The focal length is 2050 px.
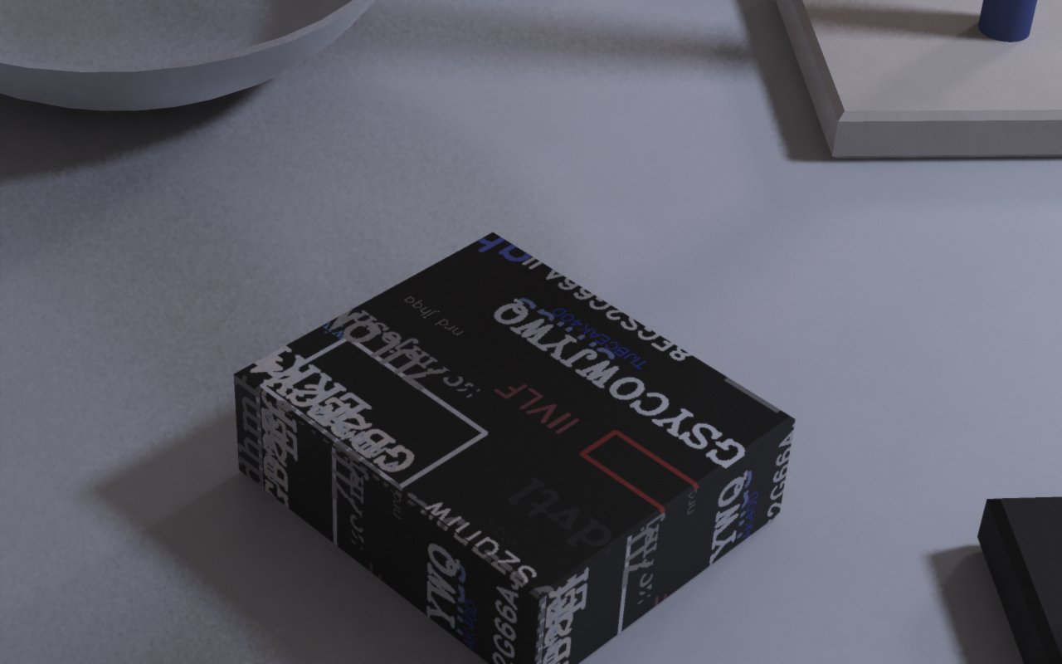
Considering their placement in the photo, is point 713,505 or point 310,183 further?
point 310,183

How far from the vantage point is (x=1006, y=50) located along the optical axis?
22.65 inches

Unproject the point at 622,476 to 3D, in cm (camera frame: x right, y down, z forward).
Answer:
(1.8, 2.9, 40.8)

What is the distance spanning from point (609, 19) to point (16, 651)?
286mm

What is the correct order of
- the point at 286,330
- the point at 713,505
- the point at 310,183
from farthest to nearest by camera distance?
the point at 310,183 > the point at 286,330 > the point at 713,505

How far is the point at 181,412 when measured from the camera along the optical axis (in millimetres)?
461

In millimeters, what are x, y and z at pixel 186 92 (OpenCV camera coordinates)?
(-88, -61, 523)

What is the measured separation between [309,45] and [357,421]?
5.87 inches

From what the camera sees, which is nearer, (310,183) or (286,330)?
(286,330)

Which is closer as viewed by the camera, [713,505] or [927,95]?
[713,505]

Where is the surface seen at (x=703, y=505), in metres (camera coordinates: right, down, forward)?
(0.035, 0.035, 0.413)

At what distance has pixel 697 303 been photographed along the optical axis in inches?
19.75

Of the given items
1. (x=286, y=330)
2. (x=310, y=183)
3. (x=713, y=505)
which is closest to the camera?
(x=713, y=505)

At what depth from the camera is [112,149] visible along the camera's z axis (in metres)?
0.542

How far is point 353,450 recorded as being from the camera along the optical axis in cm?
41.1

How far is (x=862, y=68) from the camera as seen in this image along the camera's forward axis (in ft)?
1.850

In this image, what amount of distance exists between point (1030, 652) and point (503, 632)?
0.344ft

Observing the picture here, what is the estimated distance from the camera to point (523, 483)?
0.406 m

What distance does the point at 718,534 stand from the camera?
42.5 cm

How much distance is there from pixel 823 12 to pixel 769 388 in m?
0.155

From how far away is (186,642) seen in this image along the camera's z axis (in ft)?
1.335

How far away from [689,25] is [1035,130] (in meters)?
0.111

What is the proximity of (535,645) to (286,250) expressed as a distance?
0.158m
